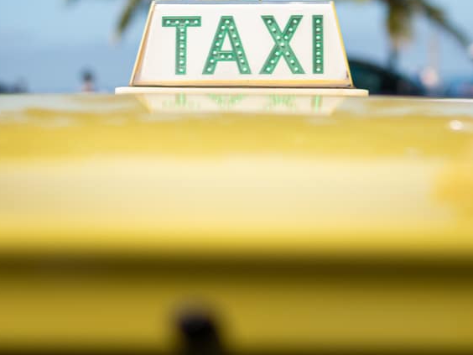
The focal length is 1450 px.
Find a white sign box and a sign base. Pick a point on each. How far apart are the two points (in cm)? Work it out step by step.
White sign box: pixel (242, 45), depth ~ 189.9 cm
Sign base: pixel (241, 91), depth ~ 179.7 cm
Gap across the image ~ 5.6 cm
Depth gap = 189.9 - 179.7 = 10.2 cm
Distance = sqrt(gap across the image**2 + depth gap**2) = sqrt(5.6**2 + 10.2**2) = 11.6 cm
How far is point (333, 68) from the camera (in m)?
1.89
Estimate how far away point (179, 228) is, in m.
1.50
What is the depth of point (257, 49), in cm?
189.5
